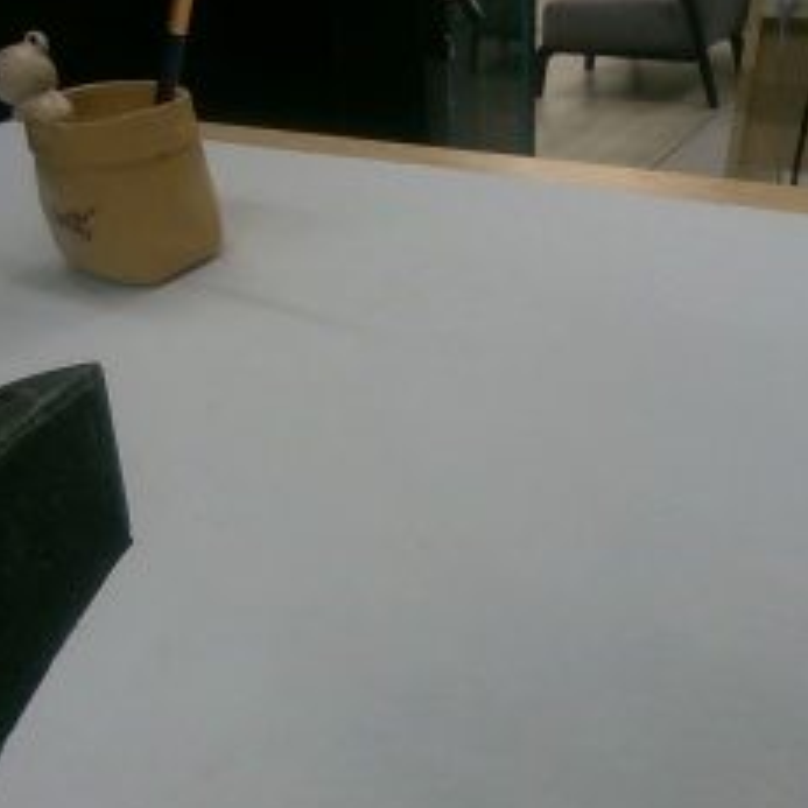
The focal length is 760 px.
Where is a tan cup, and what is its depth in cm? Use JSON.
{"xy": [127, 194], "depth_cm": 33.4}
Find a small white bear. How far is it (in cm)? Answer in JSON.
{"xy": [26, 75], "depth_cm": 32.5}
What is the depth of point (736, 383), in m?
0.264
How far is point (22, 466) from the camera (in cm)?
7.4
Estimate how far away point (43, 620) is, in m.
0.077
